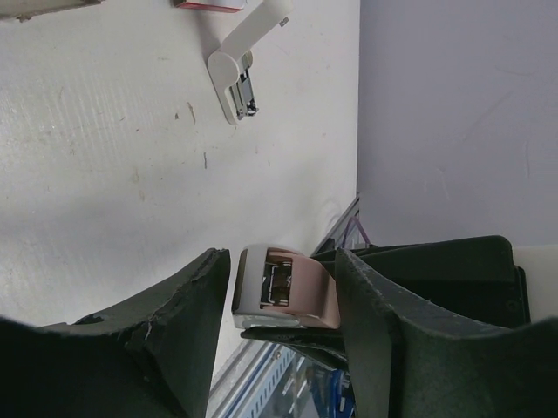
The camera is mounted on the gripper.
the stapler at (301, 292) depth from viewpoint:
12.6 cm
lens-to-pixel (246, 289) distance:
12.5 cm
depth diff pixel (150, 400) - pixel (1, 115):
-7.0 cm
